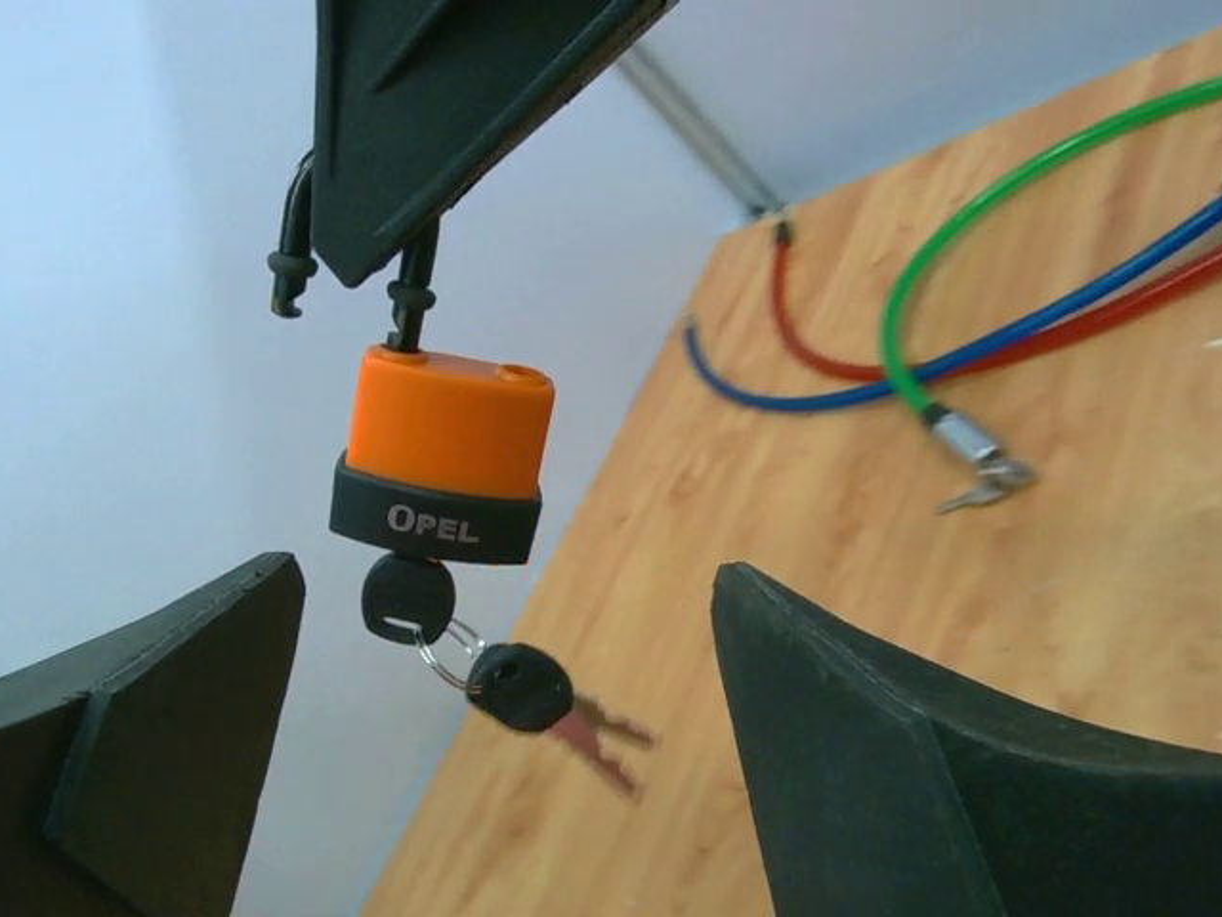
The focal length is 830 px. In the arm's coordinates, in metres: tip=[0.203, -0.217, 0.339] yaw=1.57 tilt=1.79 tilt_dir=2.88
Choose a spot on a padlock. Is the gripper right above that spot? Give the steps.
Padlock: at (434, 488)
Going straight down, the gripper lands: below the image
Gap right in the image ~ -0.009 m
Gap up in the image ~ 0.028 m
Image right, in the arm's axes = (cos(yaw), sin(yaw)) = (cos(1.57), sin(1.57)) = (0.001, 1.000)
Image up, in the arm's axes = (-sin(yaw), cos(yaw)) = (-1.000, 0.001)
Move = gap right * image right + gap up * image up = -0.009 * (0.001, 1.000) + 0.028 * (-1.000, 0.001) = (-0.028, -0.009) m
Goal = tip + move = (0.203, -0.217) + (-0.028, -0.009) = (0.175, -0.226) m
Distance to move = sqrt((-0.028)**2 + (-0.009)**2) = 0.029 m
Lined up (within 0.02 m)? 0.029 >= 0.02, so no
